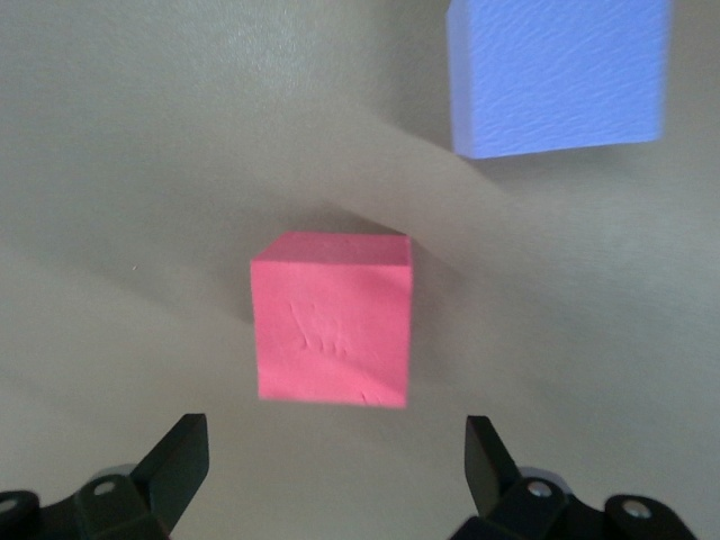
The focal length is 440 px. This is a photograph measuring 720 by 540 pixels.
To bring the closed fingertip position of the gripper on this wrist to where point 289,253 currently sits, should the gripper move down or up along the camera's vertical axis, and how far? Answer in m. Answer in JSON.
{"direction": "up", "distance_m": 0.071}

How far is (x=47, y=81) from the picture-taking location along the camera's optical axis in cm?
20.9

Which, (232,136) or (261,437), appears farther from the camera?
(261,437)

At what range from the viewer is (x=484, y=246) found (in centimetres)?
21.6

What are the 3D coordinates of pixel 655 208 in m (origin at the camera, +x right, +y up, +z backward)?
(0.138, 0.031, -0.205)

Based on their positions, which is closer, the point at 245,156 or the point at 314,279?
the point at 314,279

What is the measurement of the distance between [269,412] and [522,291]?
157 millimetres

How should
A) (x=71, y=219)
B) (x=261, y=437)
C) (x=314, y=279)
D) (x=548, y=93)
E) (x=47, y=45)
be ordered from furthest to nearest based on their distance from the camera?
1. (x=261, y=437)
2. (x=71, y=219)
3. (x=47, y=45)
4. (x=314, y=279)
5. (x=548, y=93)

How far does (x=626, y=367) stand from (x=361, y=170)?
17.2 cm

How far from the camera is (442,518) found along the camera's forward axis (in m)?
0.265

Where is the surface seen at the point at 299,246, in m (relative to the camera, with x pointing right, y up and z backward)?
(-0.028, 0.012, -0.191)

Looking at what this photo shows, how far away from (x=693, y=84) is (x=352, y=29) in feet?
0.497

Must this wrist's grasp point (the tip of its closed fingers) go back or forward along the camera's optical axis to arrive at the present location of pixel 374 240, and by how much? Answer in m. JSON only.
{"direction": "forward", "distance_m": 0.042}

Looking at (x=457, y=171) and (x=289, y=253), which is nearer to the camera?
(x=289, y=253)

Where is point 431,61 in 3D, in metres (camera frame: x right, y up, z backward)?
(0.030, 0.096, -0.194)

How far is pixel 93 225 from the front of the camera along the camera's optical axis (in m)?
0.229

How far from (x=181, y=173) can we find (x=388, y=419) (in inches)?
6.78

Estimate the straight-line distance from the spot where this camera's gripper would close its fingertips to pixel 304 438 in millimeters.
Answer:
101

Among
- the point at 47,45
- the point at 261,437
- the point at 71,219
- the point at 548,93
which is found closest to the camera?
the point at 548,93

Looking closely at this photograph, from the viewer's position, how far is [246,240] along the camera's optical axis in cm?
22.5

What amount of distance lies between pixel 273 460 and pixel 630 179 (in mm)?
246

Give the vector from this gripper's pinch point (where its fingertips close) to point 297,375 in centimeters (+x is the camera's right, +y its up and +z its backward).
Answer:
(-1.6, 2.2, -1.2)

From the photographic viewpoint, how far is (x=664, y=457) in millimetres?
242

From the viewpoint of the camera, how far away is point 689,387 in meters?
0.229

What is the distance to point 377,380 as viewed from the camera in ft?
0.574

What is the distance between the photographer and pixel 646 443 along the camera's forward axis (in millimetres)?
240

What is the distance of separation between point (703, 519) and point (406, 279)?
24.5 cm
